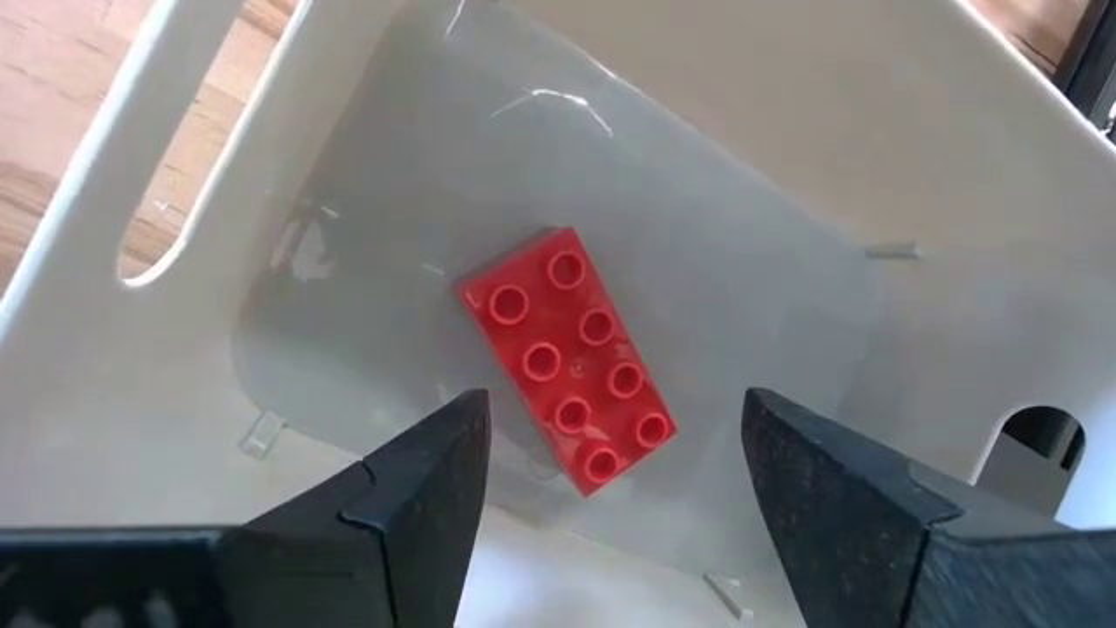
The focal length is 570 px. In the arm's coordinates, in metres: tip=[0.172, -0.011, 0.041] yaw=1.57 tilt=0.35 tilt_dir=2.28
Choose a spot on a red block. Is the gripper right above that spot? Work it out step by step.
Red block: at (536, 299)
Spot straight below the gripper: (569, 367)
Error right in the picture: about -0.008 m
Error up in the picture: about 0.018 m
Picture right, in the arm's axes = (cos(yaw), sin(yaw)) = (cos(1.57), sin(1.57)) = (0.001, 1.000)
Picture up, in the arm's axes = (-sin(yaw), cos(yaw)) = (-1.000, 0.001)
Move = error right * picture right + error up * picture up = -0.008 * (0.001, 1.000) + 0.018 * (-1.000, 0.001) = (-0.018, -0.008) m
New position = tip + move = (0.172, -0.011) + (-0.018, -0.008) = (0.154, -0.019) m
Distance to move = sqrt((-0.018)^2 + (-0.008)^2) = 0.01970 m
Lined up (within 0.02 m)? 0.01970 < 0.02, so yes
